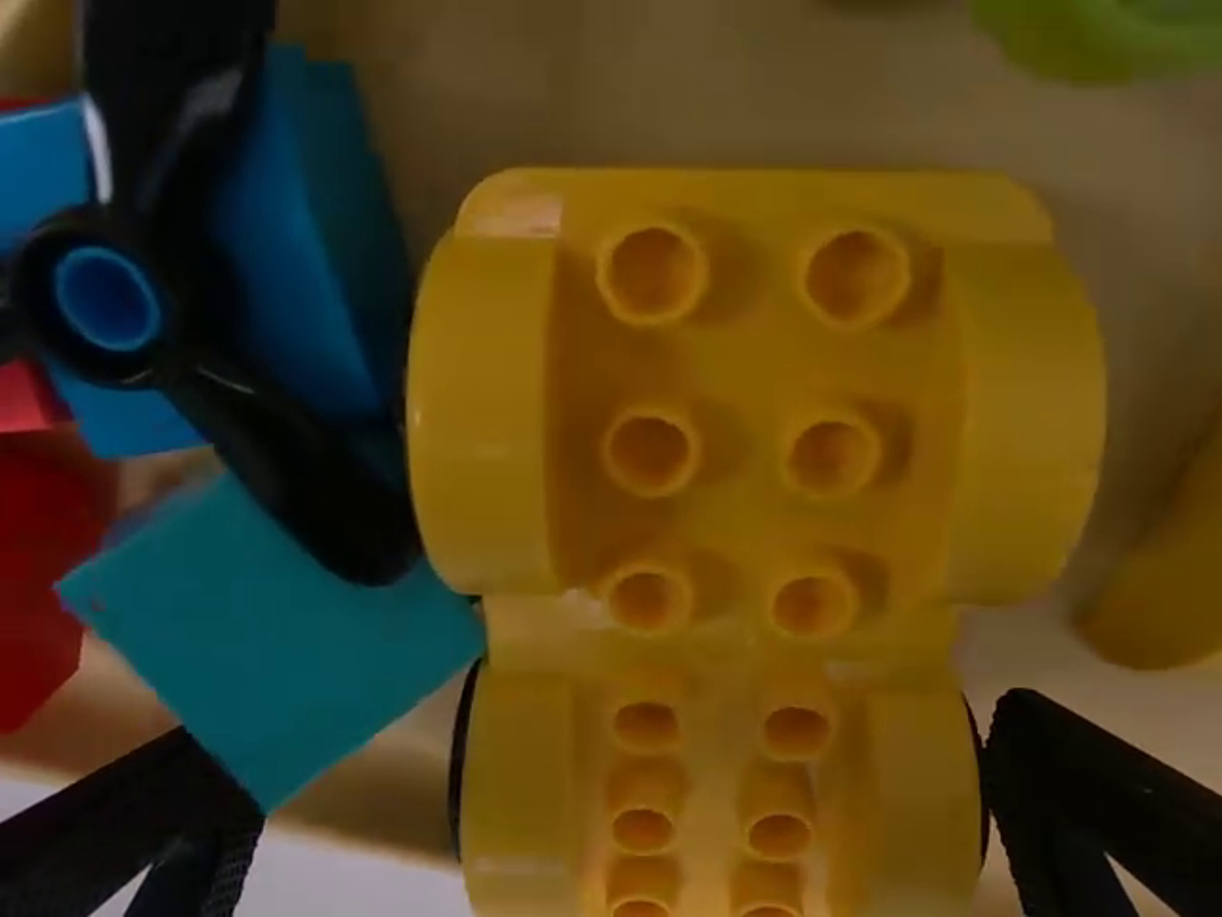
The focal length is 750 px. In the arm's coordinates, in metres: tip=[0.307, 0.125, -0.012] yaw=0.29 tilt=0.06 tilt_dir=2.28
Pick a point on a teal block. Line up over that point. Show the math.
Teal block: at (289, 640)
Going straight down, the gripper lands at: (631, 736)
Gap right in the picture ≈ -0.034 m
Gap up in the picture ≈ 0.023 m
Picture right, in the arm's axes = (cos(yaw), sin(yaw)) = (cos(0.29), sin(0.29)) = (0.958, 0.286)
Picture up, in the arm's axes = (-sin(yaw), cos(yaw)) = (-0.286, 0.958)
Move = gap right × picture right + gap up × picture up = -0.034 × (0.958, 0.286) + 0.023 × (-0.286, 0.958) = (-0.039, 0.012) m
Target = tip + move = (0.307, 0.125) + (-0.039, 0.012) = (0.268, 0.137) m
Length of the move = √((-0.039)² + 0.012²) = 0.041 m
Lined up before the move (within 0.02 m)? 0.041 ≥ 0.02, so no
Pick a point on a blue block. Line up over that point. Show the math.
Blue block: at (289, 230)
Going straight down, the gripper lands at: (631, 736)
Gap right in the picture ≈ -0.029 m
Gap up in the picture ≈ 0.062 m
Picture right, in the arm's axes = (cos(yaw), sin(yaw)) = (cos(0.29), sin(0.29)) = (0.958, 0.286)
Picture up, in the arm's axes = (-sin(yaw), cos(yaw)) = (-0.286, 0.958)
Move = gap right × picture right + gap up × picture up = -0.029 × (0.958, 0.286) + 0.062 × (-0.286, 0.958) = (-0.046, 0.051) m
Target = tip + move = (0.307, 0.125) + (-0.046, 0.051) = (0.261, 0.176) m
Length of the move = √((-0.046)² + 0.051²) = 0.069 m
Lined up before the move (within 0.02 m)? 0.069 ≥ 0.02, so no
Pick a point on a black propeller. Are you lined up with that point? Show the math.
Black propeller: at (277, 461)
Going straight down, the gripper lands at: (631, 736)
Gap right in the picture ≈ -0.032 m
Gap up in the picture ≈ 0.042 m
Picture right, in the arm's axes = (cos(yaw), sin(yaw)) = (cos(0.29), sin(0.29)) = (0.958, 0.286)
Picture up, in the arm's axes = (-sin(yaw), cos(yaw)) = (-0.286, 0.958)
Move = gap right × picture right + gap up × picture up = -0.032 × (0.958, 0.286) + 0.042 × (-0.286, 0.958) = (-0.043, 0.031) m
Target = tip + move = (0.307, 0.125) + (-0.043, 0.031) = (0.264, 0.156) m
Length of the move = √((-0.043)² + 0.031²) = 0.053 m
Lined up (within 0.02 m)? 0.053 ≥ 0.02, so no
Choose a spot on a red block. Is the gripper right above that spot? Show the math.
Red block: at (39, 575)
Going straight down, the gripper lands at: (631, 736)
Gap right in the picture ≈ -0.074 m
Gap up in the picture ≈ 0.020 m
Picture right, in the arm's axes = (cos(yaw), sin(yaw)) = (cos(0.29), sin(0.29)) = (0.958, 0.286)
Picture up, in the arm's axes = (-sin(yaw), cos(yaw)) = (-0.286, 0.958)
Move = gap right × picture right + gap up × picture up = -0.074 × (0.958, 0.286) + 0.020 × (-0.286, 0.958) = (-0.077, -0.002) m
Target = tip + move = (0.307, 0.125) + (-0.077, -0.002) = (0.230, 0.123) m
Length of the move = √((-0.077)² + (-0.002)²) = 0.077 m
Lined up (within 0.02 m)? 0.077 ≥ 0.02, so no
